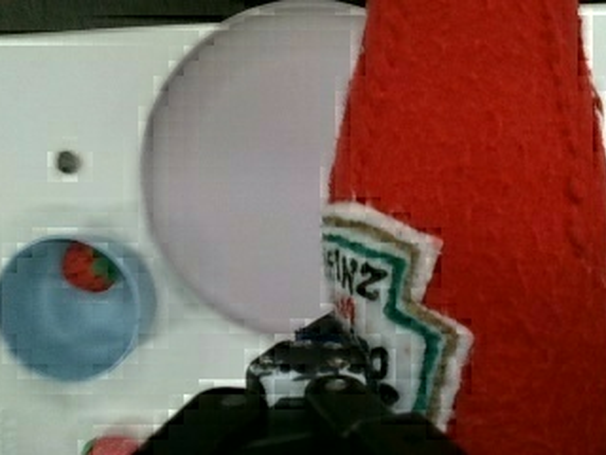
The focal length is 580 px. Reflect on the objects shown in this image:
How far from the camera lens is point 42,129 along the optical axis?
466 millimetres

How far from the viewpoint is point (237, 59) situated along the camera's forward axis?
0.445m

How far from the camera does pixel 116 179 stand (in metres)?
0.464

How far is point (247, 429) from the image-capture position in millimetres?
97

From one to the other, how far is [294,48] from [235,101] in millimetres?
60

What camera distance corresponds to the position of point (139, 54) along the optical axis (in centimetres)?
45.1

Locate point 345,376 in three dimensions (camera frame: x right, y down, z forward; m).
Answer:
(0.008, 0.029, 0.113)

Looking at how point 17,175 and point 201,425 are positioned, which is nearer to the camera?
point 201,425

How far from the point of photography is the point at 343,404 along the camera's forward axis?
10.3 centimetres

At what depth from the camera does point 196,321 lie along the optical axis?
46.9 centimetres

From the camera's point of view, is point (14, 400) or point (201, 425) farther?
point (14, 400)

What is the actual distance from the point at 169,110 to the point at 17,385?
0.259 meters

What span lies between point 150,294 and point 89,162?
0.113m

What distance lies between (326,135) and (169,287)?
17.0 centimetres

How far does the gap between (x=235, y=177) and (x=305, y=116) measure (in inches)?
2.80

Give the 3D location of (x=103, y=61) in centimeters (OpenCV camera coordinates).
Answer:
(-15.1, -12.6, 45.4)

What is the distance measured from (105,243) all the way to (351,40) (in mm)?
242

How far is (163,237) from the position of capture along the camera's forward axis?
460mm

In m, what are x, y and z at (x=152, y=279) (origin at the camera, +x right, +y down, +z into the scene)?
(-0.117, 0.041, 0.464)

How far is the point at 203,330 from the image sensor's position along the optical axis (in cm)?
47.0

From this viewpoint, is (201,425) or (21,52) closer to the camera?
(201,425)
